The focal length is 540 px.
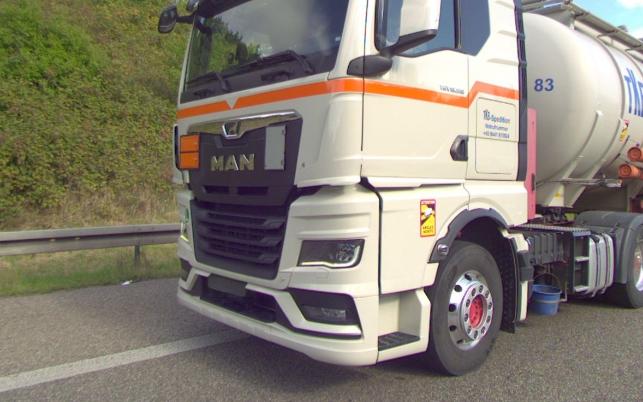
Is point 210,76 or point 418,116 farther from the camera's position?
point 210,76

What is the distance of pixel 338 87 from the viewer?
3.45 metres

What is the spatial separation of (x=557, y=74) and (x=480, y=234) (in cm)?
231

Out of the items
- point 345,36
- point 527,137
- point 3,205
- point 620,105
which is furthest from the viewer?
point 3,205

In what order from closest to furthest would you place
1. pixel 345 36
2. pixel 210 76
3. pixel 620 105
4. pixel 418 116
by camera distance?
pixel 345 36, pixel 418 116, pixel 210 76, pixel 620 105

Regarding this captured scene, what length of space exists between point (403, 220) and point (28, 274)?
720 cm

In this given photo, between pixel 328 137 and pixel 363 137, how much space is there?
234 millimetres

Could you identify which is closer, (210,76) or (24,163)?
(210,76)

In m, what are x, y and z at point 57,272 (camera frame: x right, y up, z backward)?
(-4.51, -1.18, -9.15)

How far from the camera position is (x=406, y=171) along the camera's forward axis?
145 inches

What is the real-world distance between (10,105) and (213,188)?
9.40 metres

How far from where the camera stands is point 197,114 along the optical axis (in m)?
4.70

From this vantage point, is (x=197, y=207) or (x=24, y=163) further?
(x=24, y=163)

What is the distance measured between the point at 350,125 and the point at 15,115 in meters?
10.6

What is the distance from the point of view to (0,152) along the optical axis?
9995 millimetres

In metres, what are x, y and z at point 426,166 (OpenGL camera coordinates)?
(0.73, 0.24, -3.81)

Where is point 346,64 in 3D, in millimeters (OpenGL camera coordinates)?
(156, 835, -3417)

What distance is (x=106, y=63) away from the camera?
1667 cm

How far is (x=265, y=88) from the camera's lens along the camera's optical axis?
394 cm

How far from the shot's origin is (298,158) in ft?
12.1

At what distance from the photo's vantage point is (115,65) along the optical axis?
14.3m

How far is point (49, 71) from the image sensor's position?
12.7 m

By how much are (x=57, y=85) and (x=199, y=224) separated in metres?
10.2
